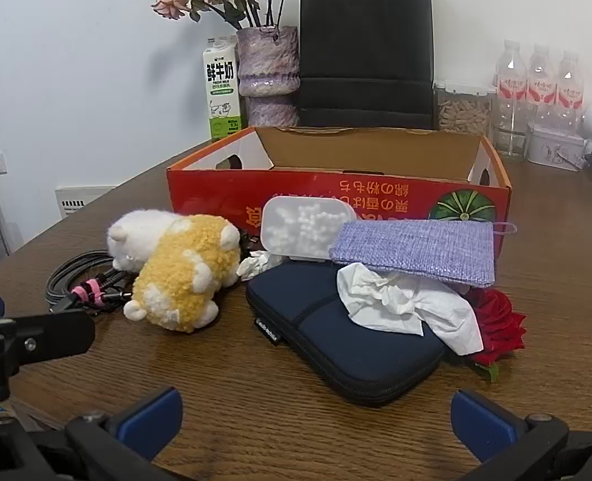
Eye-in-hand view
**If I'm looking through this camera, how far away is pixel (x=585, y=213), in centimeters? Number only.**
44.4

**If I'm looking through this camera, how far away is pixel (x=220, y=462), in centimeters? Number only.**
18.7

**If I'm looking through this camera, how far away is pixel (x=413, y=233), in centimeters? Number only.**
26.5

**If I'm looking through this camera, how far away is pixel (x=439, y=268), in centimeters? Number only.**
23.3

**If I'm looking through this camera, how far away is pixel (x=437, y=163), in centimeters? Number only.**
53.3

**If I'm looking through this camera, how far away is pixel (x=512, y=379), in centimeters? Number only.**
21.9

